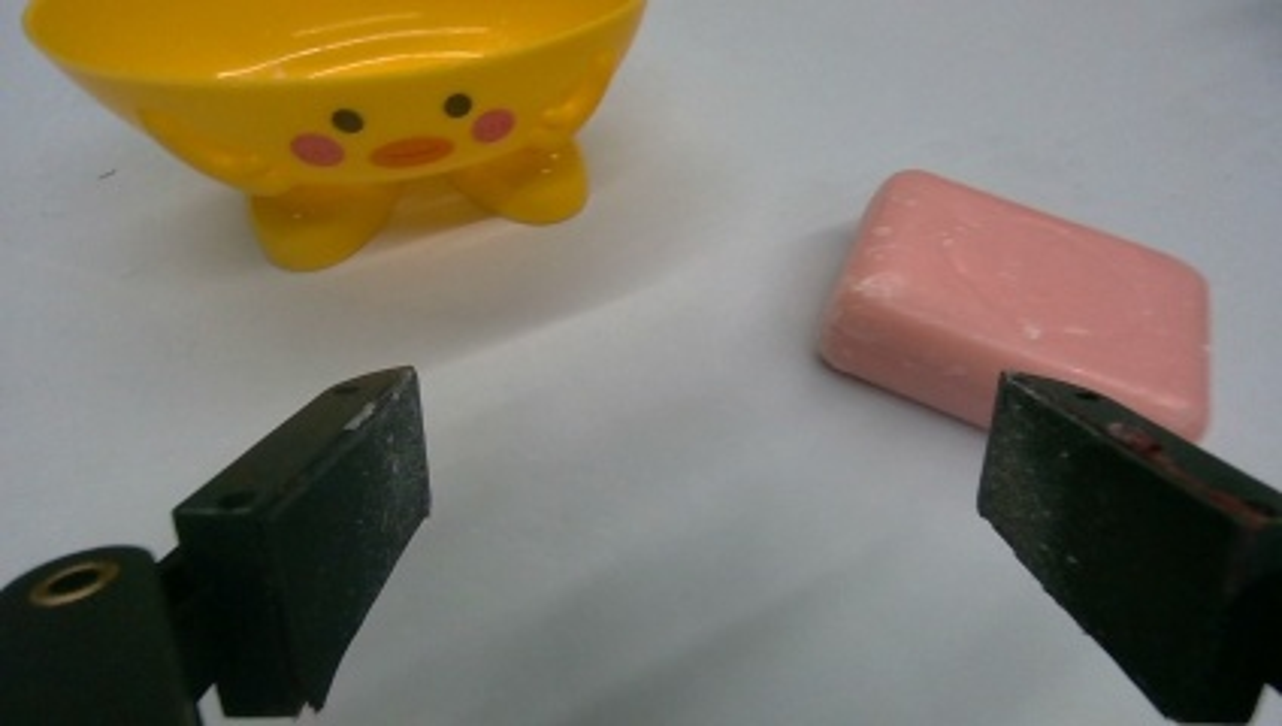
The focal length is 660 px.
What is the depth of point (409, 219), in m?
0.178
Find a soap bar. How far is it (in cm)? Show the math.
Position in the image: (1017, 304)
Edges: (846, 263), (1209, 386)
Apparent size = √((1209 − 846)² + (386 − 263)²) = 383 px
Actual size ≈ 7.5 cm
Depth = focal length × actual size / apparent size = 660 × 7.5 / 383 = 12.9 cm
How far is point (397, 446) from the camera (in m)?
0.082
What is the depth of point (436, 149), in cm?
13.8
